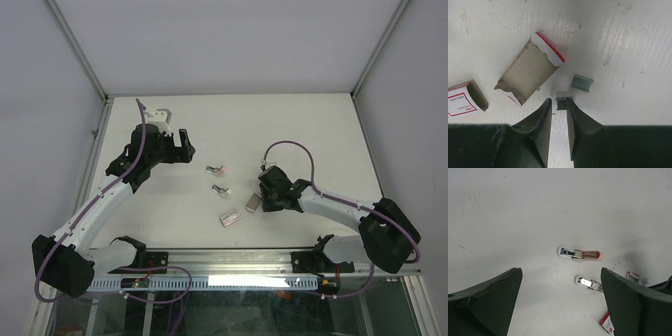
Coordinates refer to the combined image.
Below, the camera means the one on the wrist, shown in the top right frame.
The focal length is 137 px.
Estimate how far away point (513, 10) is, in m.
0.125
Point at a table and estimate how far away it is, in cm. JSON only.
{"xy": [630, 42], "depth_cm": 12.3}
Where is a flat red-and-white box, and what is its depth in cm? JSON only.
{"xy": [462, 101], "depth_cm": 15.8}
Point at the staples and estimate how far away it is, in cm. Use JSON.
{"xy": [562, 98], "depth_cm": 15.6}
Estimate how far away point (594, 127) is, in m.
0.073
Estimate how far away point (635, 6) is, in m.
0.111
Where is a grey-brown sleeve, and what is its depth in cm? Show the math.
Location: (530, 72)
Edge pixels: (516, 58), (542, 84)
Apparent size = √((542 - 516)² + (84 - 58)²) = 37 px
Real size ≈ 3.9 cm
Depth = focal length × real size / apparent size = 137 × 3.9 / 37 = 14.4 cm
